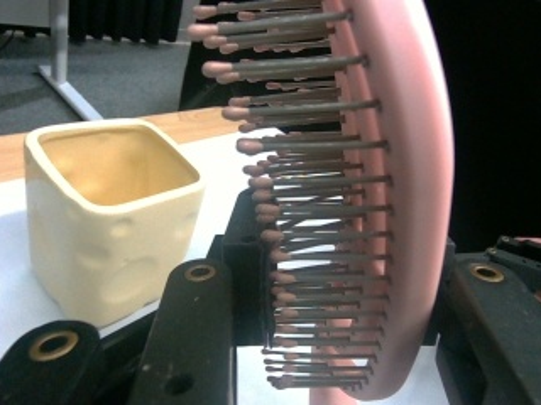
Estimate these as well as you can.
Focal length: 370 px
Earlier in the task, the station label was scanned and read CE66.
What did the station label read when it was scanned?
CE66
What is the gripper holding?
A pink hairbrush
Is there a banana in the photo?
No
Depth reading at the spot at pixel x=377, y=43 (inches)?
2.2 inches
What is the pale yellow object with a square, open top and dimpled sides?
A ceramic cup or pot
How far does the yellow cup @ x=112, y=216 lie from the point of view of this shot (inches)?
7.3 inches
